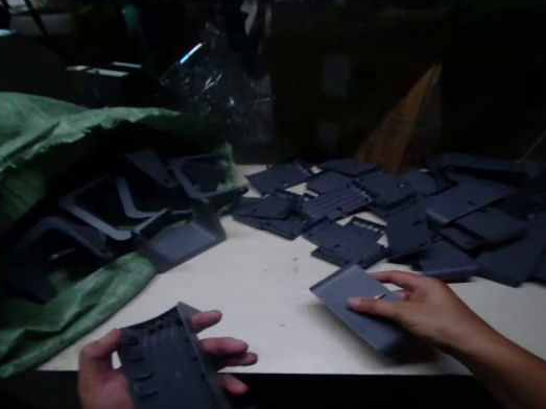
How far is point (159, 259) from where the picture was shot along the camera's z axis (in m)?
0.508

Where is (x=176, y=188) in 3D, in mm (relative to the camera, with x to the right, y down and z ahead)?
(-175, -36, 630)

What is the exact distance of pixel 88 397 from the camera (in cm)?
21.3

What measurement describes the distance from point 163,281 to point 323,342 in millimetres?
266

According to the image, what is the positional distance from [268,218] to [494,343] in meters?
0.424

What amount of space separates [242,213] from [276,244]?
0.116 meters

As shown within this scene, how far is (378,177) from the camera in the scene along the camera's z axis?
26.53 inches

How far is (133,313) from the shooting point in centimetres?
42.2

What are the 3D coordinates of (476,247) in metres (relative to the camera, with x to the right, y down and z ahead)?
(0.297, 0.081, 0.481)

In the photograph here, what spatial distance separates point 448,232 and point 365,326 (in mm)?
261

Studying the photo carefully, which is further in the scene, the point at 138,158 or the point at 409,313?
the point at 138,158

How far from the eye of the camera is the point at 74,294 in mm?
423

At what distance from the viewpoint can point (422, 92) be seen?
0.603 metres

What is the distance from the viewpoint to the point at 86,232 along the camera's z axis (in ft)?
1.621

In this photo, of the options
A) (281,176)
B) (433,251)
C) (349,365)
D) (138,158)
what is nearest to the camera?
(349,365)

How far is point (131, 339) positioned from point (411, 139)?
2.078 ft

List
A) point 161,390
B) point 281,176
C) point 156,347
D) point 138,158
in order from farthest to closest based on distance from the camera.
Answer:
point 281,176, point 138,158, point 156,347, point 161,390

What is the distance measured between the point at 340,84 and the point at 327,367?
2.144 feet

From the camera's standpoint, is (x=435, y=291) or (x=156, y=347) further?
(x=435, y=291)

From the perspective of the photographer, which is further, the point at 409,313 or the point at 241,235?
the point at 241,235

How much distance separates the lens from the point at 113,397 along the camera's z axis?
21.5 centimetres

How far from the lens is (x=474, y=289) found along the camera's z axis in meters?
0.453

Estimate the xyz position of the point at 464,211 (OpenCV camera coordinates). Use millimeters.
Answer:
(298, 15, 533)
